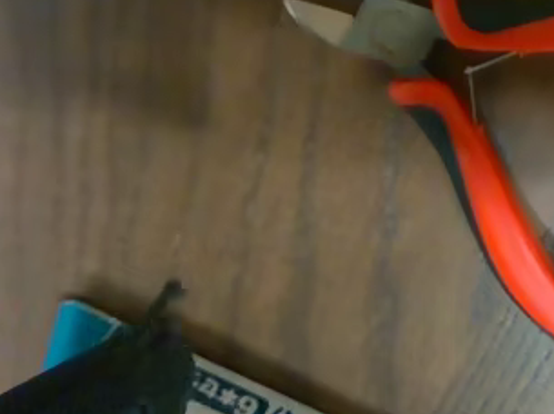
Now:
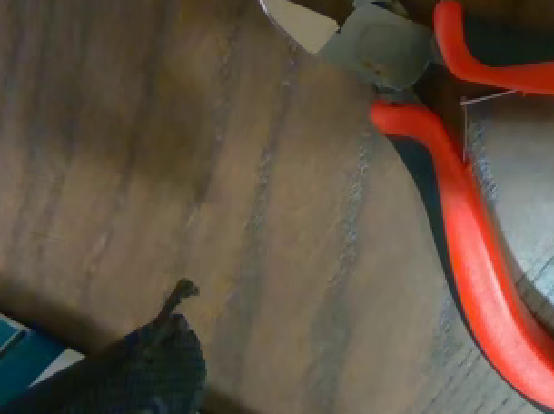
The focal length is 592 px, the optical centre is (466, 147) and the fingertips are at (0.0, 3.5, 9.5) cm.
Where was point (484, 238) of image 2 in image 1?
[506, 197]
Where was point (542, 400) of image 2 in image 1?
out of view
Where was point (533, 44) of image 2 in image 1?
[520, 9]
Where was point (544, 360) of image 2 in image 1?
out of view
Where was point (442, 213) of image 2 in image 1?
[462, 176]
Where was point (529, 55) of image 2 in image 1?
[518, 19]
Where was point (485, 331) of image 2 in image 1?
[519, 288]
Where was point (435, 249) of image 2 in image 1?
[463, 215]
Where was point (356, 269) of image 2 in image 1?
[396, 241]
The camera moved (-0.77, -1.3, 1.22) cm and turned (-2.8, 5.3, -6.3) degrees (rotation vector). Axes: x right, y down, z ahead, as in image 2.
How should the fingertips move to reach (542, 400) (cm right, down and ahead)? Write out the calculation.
Same point in image 1: out of view, so can't triangulate
Depth by eye: about 11.5 cm
Right of the camera = (x - centre x) * depth / focal length = (542 - 466) * 11.5 / 592 = 1.5 cm
Down from the camera = (y - centre y) * depth / focal length = (400 - 147) * 11.5 / 592 = 4.9 cm
Offset = (right, down, depth) - fingertips = (1.5, 4.9, 11.5) - (0.0, 3.5, 9.5) = (1.5, 1.4, 2.0) cm
Between the fingers? no
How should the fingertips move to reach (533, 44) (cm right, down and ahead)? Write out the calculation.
Same point in image 1: (520, 9)
Lens distortion: small
Without the rotation = (520, 9) rotated by (2.8, -5.3, 6.3) degrees = (482, -17)
Disparity in y = -17 - 44 = -61 px
Pixels from centre = -17 - 147 = -164 px
Depth = (focal length * move down - pixels from centre * move ahead) / disparity = (592 * (-1.3) - (-164) * 1.22) / (-61) = (-769.6 - (-200.08)) / (-61) = -569.52 / (-61) = 9.3 cm
Right of the camera = (x - centre x) * depth / focal length = (533 - 466) * 9.3 / 592 = 1.1 cm
Down from the camera = (y - centre y) * depth / focal length = (44 - 147) * 9.3 / 592 = -1.6 cm
Offset = (right, down, depth) - fingertips = (1.1, -1.6, 9.3) - (0.0, 3.5, 9.5) = (1.1, -5.1, -0.2) cm
Between the fingers? no
